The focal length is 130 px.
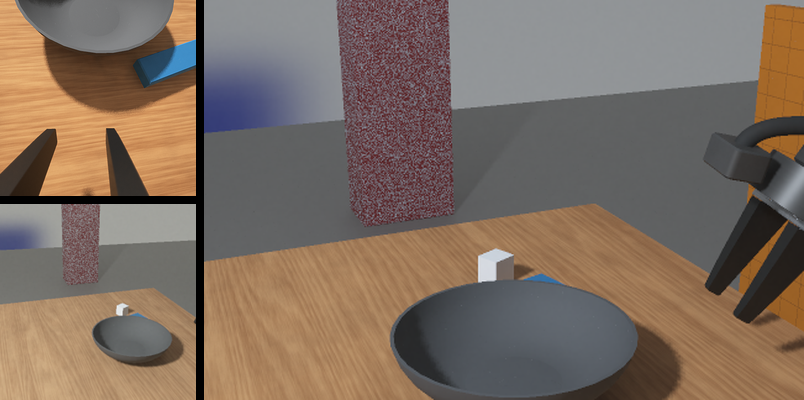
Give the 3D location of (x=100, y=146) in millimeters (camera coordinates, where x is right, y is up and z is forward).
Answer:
(3, -56, 148)

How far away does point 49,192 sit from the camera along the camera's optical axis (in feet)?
0.434

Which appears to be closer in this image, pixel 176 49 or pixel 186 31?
pixel 176 49

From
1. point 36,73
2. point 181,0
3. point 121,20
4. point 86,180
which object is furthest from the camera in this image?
point 181,0

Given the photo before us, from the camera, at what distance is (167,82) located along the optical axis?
6.96 inches

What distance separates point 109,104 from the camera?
6.34 inches

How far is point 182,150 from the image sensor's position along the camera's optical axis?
156 millimetres

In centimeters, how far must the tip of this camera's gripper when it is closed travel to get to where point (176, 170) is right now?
12.9

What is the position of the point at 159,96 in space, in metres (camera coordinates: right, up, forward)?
(0.081, 0.002, 0.170)

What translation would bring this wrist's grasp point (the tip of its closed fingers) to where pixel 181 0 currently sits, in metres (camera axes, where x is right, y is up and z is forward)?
(0.154, 0.193, 0.118)

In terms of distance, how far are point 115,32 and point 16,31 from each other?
13.6cm

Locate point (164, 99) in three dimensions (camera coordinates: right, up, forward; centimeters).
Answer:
(8.8, -0.2, 17.0)

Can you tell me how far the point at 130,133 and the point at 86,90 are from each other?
0.249 ft

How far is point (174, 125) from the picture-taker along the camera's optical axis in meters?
0.163

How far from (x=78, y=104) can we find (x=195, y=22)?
228 millimetres

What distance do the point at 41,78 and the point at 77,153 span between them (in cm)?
10.1

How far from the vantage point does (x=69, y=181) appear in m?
0.136

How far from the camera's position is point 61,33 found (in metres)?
0.167

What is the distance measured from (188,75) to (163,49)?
5.2cm

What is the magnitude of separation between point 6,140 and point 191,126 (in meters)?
0.221

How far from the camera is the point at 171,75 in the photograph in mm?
159

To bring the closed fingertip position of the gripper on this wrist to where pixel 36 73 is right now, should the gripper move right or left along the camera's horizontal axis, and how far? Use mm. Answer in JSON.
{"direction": "left", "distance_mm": 64}

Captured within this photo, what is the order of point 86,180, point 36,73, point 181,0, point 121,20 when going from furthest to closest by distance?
point 181,0, point 121,20, point 36,73, point 86,180

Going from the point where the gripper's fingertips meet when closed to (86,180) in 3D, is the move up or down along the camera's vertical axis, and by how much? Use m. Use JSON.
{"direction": "down", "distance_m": 0.060}

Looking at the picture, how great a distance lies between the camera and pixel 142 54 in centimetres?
18.4
